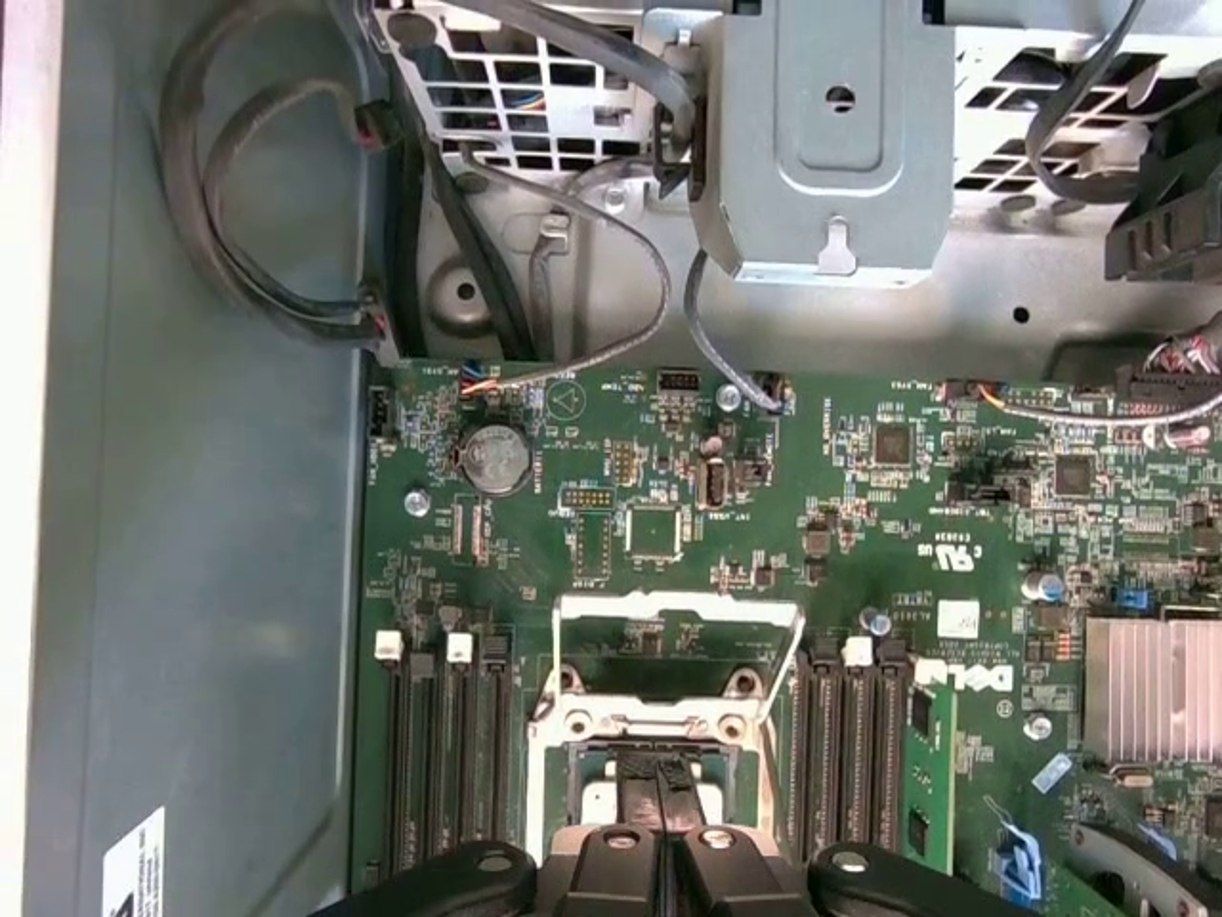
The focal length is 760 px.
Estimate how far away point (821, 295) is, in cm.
25.1
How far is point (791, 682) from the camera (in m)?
0.233
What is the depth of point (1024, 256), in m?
0.252
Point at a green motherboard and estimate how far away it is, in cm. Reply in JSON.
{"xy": [969, 545], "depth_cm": 23.6}
